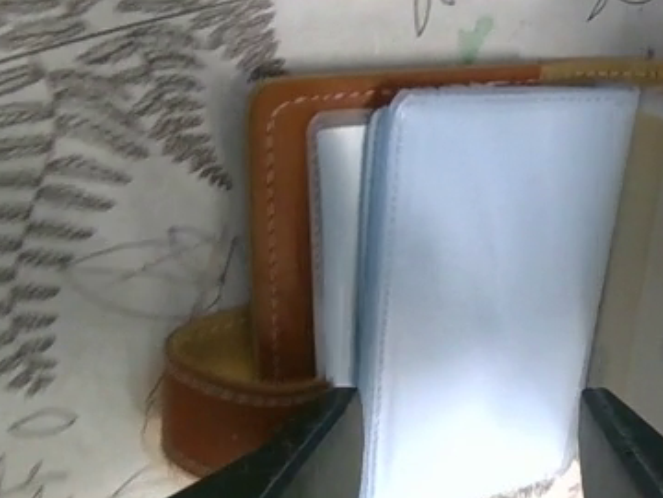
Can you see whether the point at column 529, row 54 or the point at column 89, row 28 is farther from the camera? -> The point at column 529, row 54.
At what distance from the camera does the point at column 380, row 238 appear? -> About 13.8 centimetres.
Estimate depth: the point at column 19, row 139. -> About 12.4 centimetres.
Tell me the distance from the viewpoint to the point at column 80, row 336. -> About 13.8 centimetres.
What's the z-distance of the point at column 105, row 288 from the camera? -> About 13.7 centimetres.
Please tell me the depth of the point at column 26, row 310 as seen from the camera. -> About 13.3 centimetres.
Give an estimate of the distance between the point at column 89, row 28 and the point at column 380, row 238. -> About 5.4 centimetres.
